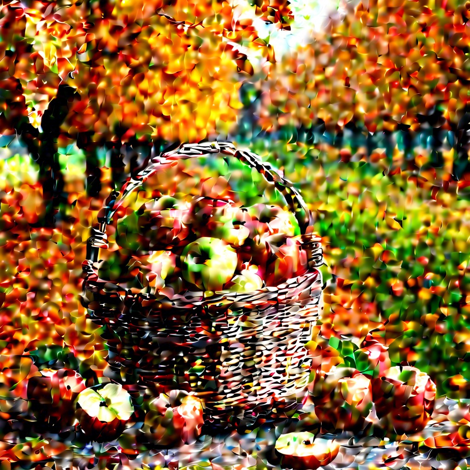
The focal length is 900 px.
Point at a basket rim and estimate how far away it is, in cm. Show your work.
Pixel: (226, 294)
Opposite edges: (85, 288), (321, 285)
Span in the image = √((321 − 85)² + (288 − 285)²) = 236 px
Physical span ≈ 31.7 cm
Distance from the camera = focal length × physical span ÷ span in the image = 900 × 31.7 ÷ 236 = 120.9 cm
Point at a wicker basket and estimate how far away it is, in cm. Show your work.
Pixel: (216, 326)
Opposite edges: (101, 220), (301, 400)
Span in the image = √((301 − 101)² + (400 − 220)²) = 269 px
Physical span ≈ 36.9 cm
Distance from the camera = focal length × physical span ÷ span in the image = 900 × 36.9 ÷ 269 = 123.5 cm
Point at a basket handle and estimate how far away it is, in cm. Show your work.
Pixel: (200, 151)
Opposite edges: (110, 194), (299, 194)
Span in the image = 299 − 110 = 189 px
Physical span ≈ 27.7 cm
Distance from the camera = focal length × physical span ÷ span in the image = 900 × 27.7 ÷ 189 = 131.9 cm
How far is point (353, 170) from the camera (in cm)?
153.5
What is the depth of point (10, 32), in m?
1.494
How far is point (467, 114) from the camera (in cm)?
149.3
